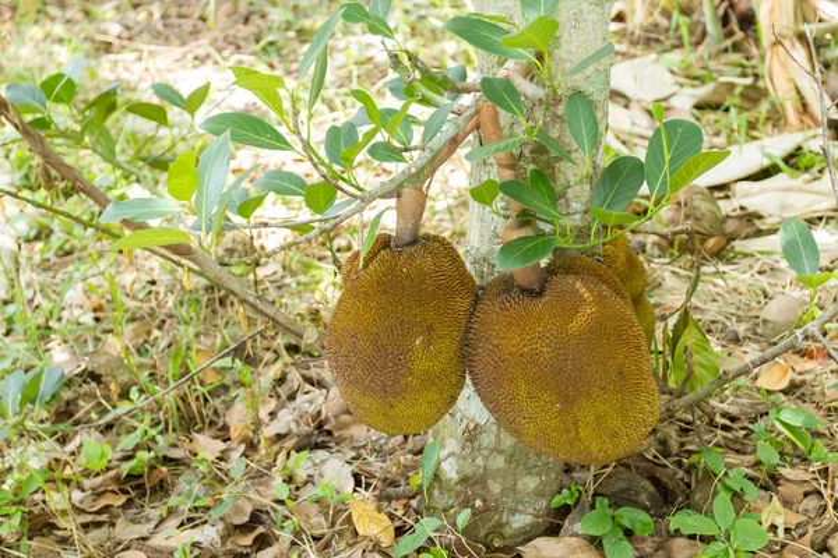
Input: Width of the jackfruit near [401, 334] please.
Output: 0.21 m
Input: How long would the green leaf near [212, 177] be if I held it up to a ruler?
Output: 0.14 m
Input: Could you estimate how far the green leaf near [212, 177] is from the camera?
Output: 1.93 m
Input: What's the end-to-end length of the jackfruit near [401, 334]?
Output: 0.31 m
